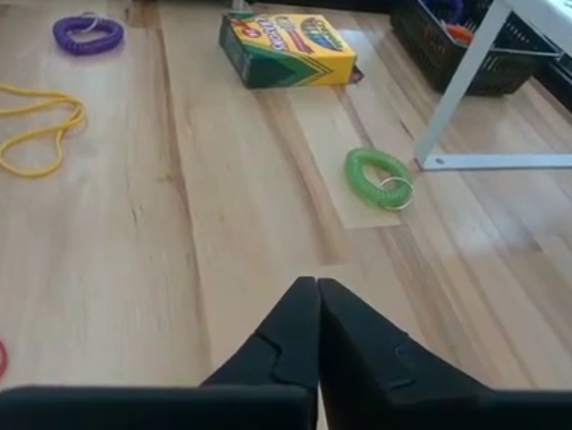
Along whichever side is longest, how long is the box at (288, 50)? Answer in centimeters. 10.7 centimetres
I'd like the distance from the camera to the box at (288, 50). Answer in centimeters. 36.5 centimetres
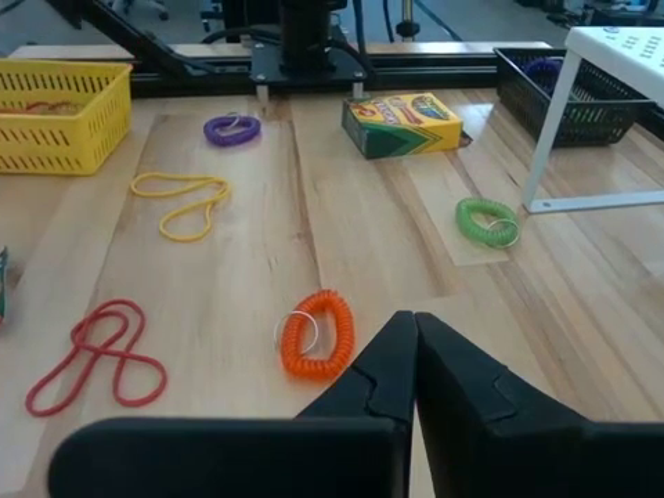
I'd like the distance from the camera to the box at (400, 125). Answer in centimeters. 40.7 centimetres
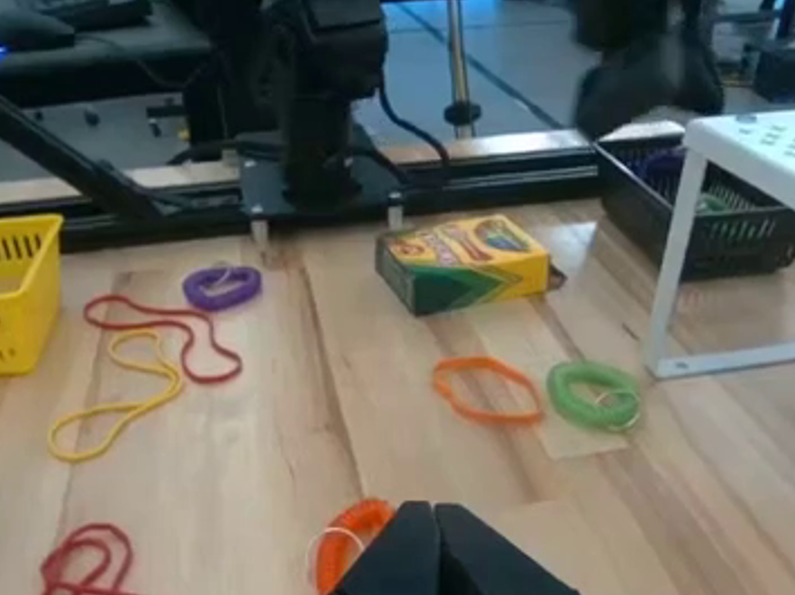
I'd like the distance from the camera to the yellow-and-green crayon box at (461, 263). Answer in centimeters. 46.2 centimetres
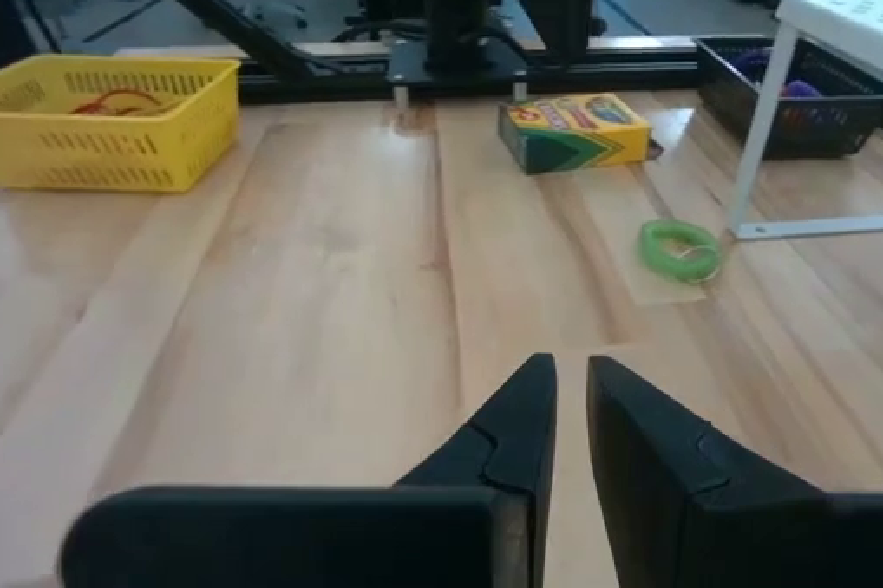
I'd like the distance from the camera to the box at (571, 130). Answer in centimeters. 40.1 centimetres
